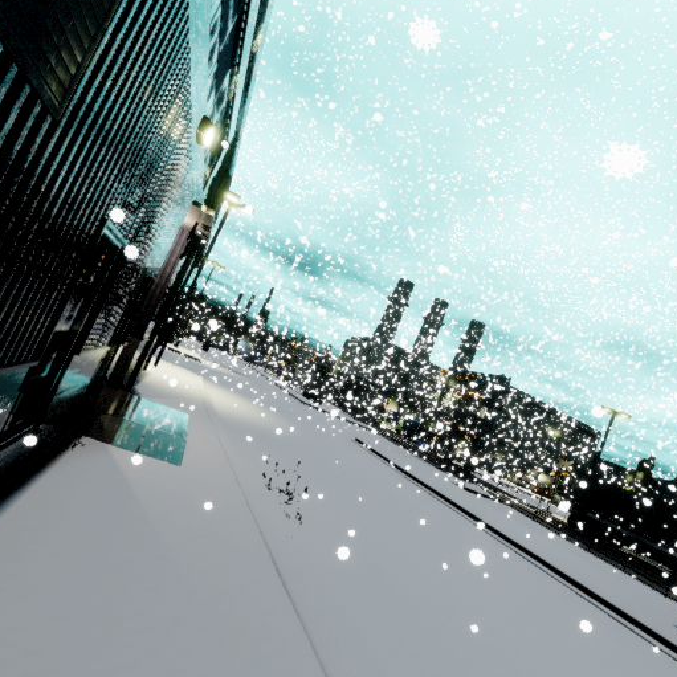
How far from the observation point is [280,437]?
1829cm

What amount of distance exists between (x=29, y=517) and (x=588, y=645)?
414 inches

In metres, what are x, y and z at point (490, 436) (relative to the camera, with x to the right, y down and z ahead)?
(25.88, 16.82, 69.74)

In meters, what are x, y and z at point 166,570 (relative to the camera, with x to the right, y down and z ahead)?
(-1.92, 2.61, 4.69)

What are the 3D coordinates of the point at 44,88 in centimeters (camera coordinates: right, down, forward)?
(-150, -127, 233)

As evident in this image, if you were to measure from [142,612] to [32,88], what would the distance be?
413cm

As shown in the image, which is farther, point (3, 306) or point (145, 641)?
point (145, 641)

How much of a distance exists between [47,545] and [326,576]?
410 cm

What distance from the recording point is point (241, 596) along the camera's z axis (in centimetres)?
475

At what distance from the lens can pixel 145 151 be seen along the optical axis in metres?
4.64

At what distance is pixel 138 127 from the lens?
4.12 meters

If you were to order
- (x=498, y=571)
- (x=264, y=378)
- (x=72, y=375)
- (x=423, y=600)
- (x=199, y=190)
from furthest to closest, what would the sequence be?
(x=264, y=378), (x=498, y=571), (x=199, y=190), (x=423, y=600), (x=72, y=375)

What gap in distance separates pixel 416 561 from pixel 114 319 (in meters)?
8.00

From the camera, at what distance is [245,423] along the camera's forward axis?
60.2ft

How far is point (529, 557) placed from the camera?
14.6m

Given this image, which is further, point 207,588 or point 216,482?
point 216,482

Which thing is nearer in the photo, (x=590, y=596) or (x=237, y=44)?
(x=237, y=44)

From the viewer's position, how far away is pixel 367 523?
1072 cm

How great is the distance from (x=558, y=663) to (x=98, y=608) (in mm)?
7619

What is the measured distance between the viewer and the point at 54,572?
13.0 feet

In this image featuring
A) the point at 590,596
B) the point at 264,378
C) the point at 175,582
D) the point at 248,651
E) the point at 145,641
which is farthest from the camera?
the point at 264,378

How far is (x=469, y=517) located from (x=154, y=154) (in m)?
17.9

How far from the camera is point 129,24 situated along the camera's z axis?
119 inches
